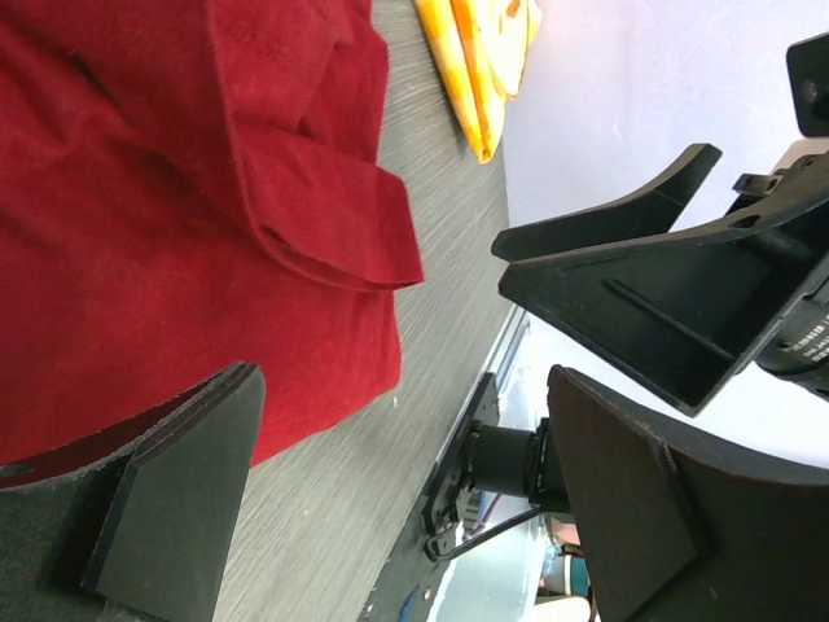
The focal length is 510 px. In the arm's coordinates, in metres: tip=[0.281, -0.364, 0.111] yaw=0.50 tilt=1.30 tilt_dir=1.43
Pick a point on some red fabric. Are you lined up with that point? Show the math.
Red fabric: at (202, 219)
Where the gripper would land if lowered vertically: (211, 366)
Gap right in the image ≈ -0.007 m
Gap up in the image ≈ 0.050 m
Image right, in the arm's axes = (cos(yaw), sin(yaw)) = (cos(0.50), sin(0.50)) = (0.878, 0.479)
Image up, in the arm's axes = (-sin(yaw), cos(yaw)) = (-0.479, 0.878)
Move = gap right × image right + gap up × image up = -0.007 × (0.878, 0.479) + 0.050 × (-0.479, 0.878) = (-0.030, 0.041) m
New position = tip + move = (0.281, -0.364) + (-0.030, 0.041) = (0.251, -0.323) m
Length of the move = √((-0.030)² + 0.041²) = 0.051 m
Lined up (within 0.02 m)? 0.051 ≥ 0.02, so no
